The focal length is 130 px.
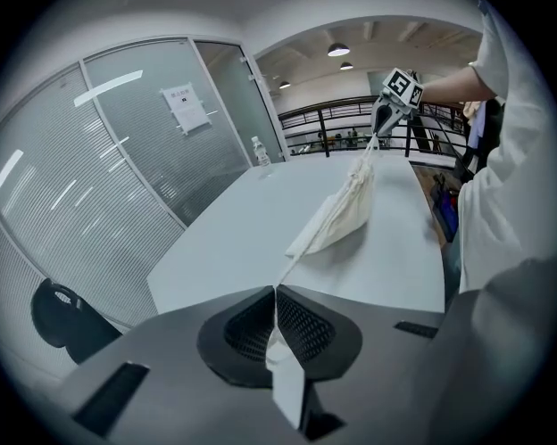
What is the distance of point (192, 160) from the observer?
3.467 ft

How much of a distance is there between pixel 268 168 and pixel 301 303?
75.7cm

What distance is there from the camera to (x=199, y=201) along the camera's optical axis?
1.189 meters

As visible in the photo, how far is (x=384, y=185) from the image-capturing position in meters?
0.408

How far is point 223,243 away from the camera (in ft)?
1.566

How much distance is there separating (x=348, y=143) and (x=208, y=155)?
3067 mm

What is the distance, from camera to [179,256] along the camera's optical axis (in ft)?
1.696

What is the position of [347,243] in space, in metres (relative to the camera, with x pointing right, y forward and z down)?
(0.174, 0.317, 0.055)

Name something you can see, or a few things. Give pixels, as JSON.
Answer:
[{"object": "bag", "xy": [345, 219]}, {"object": "string", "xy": [295, 260]}]

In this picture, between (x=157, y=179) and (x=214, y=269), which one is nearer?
(x=214, y=269)

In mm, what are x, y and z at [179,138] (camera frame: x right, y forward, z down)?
(-871, 909, -740)

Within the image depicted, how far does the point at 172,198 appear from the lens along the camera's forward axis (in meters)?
0.969

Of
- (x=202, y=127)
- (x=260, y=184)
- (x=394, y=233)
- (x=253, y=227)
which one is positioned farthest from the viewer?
(x=202, y=127)

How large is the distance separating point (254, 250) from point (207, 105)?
158.7 centimetres

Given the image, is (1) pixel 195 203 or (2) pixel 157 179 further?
(1) pixel 195 203

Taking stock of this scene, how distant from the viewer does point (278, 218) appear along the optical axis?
18.39 inches

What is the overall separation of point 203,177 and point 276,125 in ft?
5.488

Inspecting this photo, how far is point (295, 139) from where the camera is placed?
3.017 m
